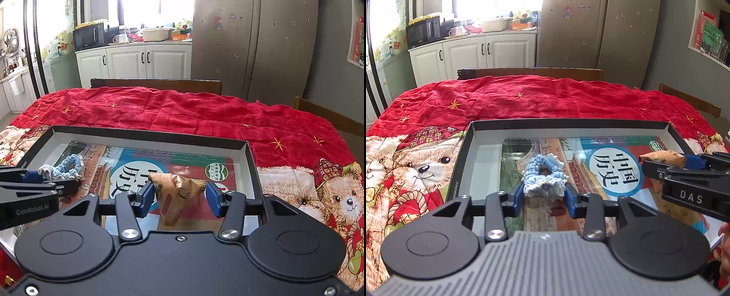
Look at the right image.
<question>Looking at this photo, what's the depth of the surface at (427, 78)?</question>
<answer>138.7 centimetres</answer>
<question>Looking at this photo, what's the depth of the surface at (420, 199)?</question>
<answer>15.3 centimetres</answer>
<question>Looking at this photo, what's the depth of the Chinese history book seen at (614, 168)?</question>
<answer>20.3 centimetres</answer>
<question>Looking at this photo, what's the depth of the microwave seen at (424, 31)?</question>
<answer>104.5 centimetres</answer>
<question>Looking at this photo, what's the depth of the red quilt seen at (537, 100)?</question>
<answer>31.5 centimetres</answer>
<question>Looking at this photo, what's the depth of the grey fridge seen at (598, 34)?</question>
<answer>97.6 centimetres</answer>
